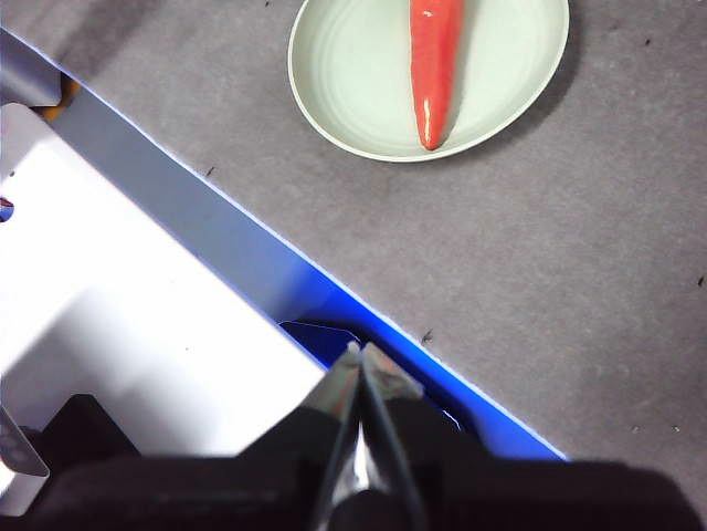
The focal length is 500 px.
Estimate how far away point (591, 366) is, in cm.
29.5
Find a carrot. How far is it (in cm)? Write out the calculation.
Location: (435, 19)
Edge pixels: (411, 75), (453, 75)
Span in the image = 453 − 411 = 42 px
Actual span ≈ 2.9 cm
Depth = focal length × actual span / span in the image = 500 × 2.9 / 42 = 34.5 cm
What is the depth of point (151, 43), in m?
0.452
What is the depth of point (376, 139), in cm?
36.7
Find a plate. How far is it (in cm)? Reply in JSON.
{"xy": [349, 44], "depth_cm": 39.7}
